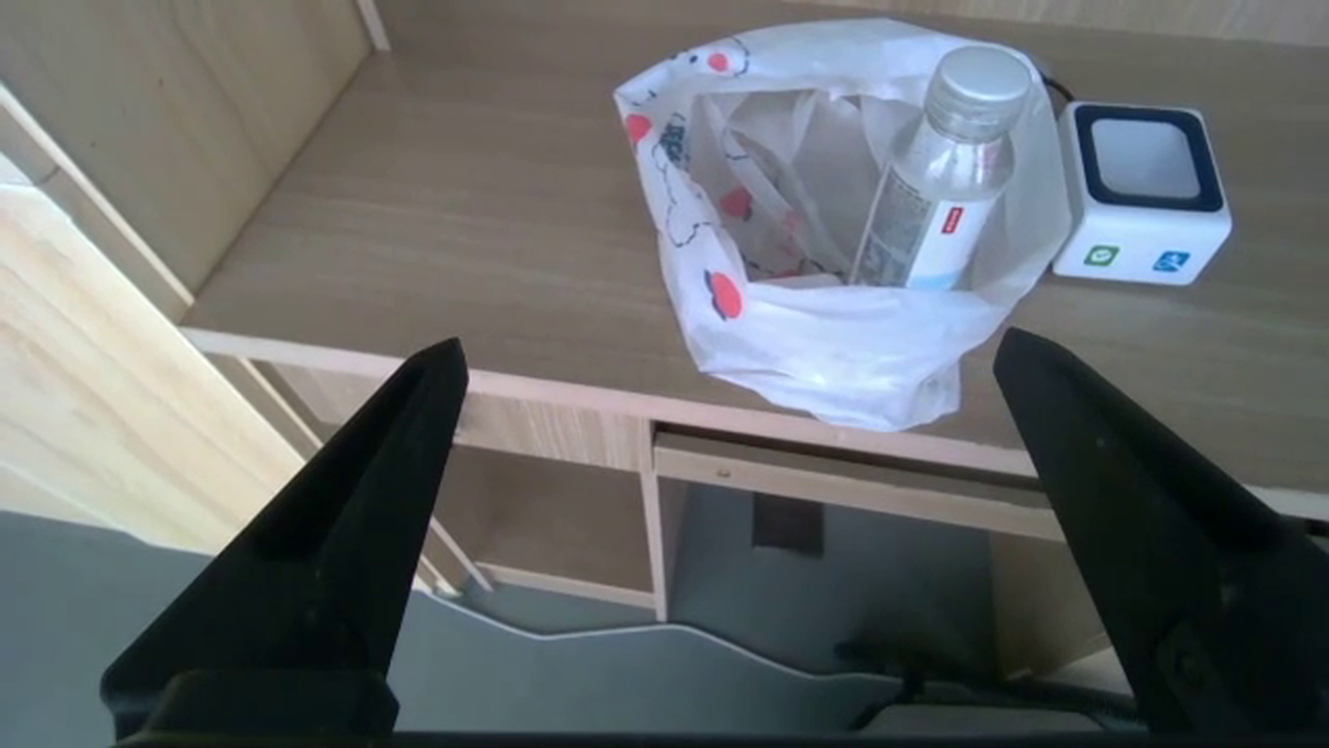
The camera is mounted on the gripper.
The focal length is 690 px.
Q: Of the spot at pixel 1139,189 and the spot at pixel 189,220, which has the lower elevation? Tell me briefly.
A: It's the spot at pixel 189,220.
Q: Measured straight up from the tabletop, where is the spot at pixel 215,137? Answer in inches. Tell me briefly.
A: Its height is 2.3 in.
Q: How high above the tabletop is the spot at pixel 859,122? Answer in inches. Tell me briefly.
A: It's 0.7 in up.
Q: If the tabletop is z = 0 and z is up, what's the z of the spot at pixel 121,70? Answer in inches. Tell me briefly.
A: Its height is 5.0 in.
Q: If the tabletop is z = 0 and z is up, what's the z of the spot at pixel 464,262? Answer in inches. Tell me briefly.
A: It's 0.0 in up.
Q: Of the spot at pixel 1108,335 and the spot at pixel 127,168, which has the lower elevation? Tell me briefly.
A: The spot at pixel 1108,335 is lower.
